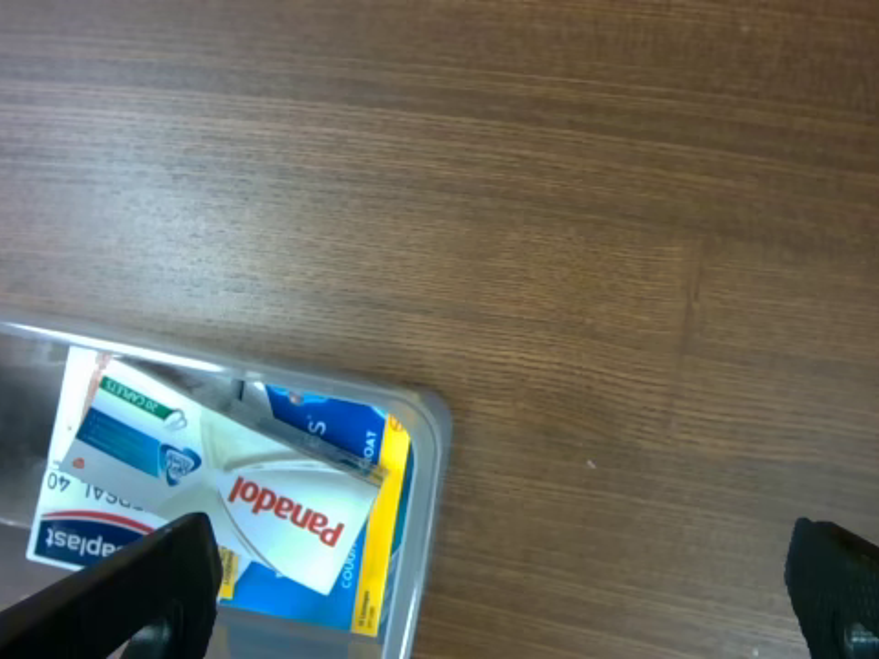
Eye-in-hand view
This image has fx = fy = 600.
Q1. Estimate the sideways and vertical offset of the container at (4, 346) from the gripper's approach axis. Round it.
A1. 28 centimetres to the left, 7 centimetres down.

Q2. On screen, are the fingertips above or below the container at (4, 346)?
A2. Below.

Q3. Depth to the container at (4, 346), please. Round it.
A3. 31 centimetres.

